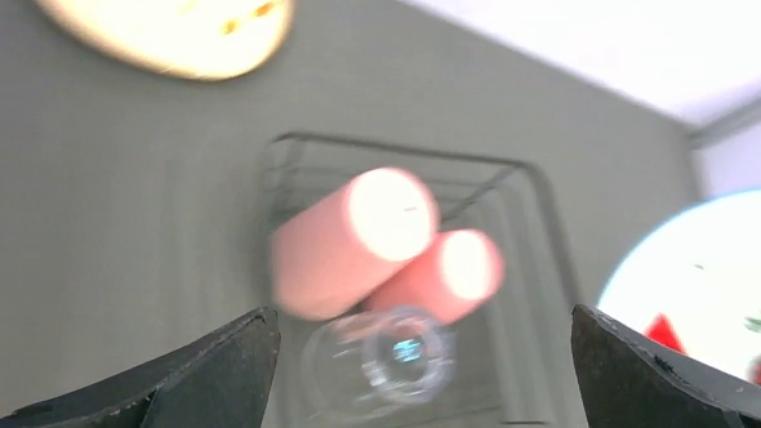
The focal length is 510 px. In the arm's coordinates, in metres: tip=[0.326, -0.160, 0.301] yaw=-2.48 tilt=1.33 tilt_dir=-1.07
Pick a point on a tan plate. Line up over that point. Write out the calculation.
Tan plate: at (190, 10)
Spot straight below the gripper: (227, 409)
Error right in the image ≈ -0.087 m
Error up in the image ≈ 0.335 m
Image right, in the arm's axes = (cos(yaw), sin(yaw)) = (cos(-2.48), sin(-2.48)) = (-0.789, -0.614)
Image up, in the arm's axes = (-sin(yaw), cos(yaw)) = (0.614, -0.789)
Move = error right × image right + error up × image up = -0.087 × (-0.789, -0.614) + 0.335 × (0.614, -0.789) = (0.274, -0.211) m
Goal = tip + move = (0.326, -0.160) + (0.274, -0.211) = (0.600, -0.371) m
Length of the move = √(0.274² + (-0.211)²) = 0.346 m
Lined up before the move (within 0.02 m)? 0.346 ≥ 0.02, so no
